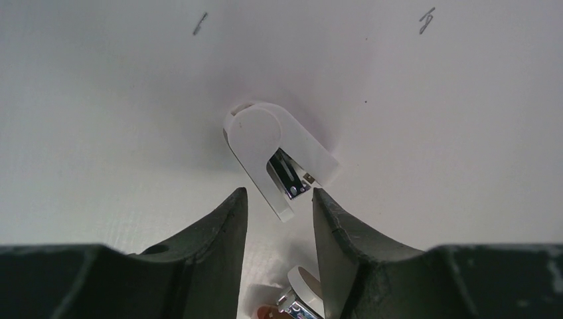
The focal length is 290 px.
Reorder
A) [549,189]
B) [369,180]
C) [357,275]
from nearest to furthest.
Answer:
[357,275]
[369,180]
[549,189]

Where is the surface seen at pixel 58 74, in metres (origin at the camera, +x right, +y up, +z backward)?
(-0.102, 0.039, -0.128)

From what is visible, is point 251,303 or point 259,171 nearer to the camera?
point 259,171

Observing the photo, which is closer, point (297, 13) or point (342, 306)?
point (342, 306)

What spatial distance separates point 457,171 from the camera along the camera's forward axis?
0.675ft

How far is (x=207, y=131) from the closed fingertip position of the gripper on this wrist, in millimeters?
51

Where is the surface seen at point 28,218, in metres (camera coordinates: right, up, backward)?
(-0.126, -0.028, -0.140)

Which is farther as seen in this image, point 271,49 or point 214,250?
point 271,49

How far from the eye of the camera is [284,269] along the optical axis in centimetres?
18.9

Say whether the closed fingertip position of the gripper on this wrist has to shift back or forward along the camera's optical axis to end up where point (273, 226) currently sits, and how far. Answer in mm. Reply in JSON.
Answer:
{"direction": "forward", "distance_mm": 29}

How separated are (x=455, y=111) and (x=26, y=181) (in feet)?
0.818

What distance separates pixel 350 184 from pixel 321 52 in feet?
0.270

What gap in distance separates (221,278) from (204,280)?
18mm

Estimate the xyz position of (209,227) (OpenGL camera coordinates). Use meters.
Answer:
(-0.024, -0.021, -0.093)

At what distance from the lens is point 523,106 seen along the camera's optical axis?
0.676 feet

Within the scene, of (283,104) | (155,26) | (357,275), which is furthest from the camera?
(283,104)

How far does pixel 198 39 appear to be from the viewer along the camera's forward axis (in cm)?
13.9

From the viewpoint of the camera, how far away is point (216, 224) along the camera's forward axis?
3.78 inches

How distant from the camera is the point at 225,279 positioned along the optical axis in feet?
0.287

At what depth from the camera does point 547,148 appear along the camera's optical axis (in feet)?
0.736

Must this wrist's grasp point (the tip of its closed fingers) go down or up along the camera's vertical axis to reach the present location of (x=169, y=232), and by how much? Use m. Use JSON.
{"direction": "down", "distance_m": 0.023}

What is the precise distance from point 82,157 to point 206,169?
0.060 metres

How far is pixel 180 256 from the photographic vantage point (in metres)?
0.066

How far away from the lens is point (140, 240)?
0.519ft

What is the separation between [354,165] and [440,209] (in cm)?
8.4

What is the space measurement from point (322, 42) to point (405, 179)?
107 mm

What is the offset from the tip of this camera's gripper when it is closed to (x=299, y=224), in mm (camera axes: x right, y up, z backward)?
(12, -22, -33)
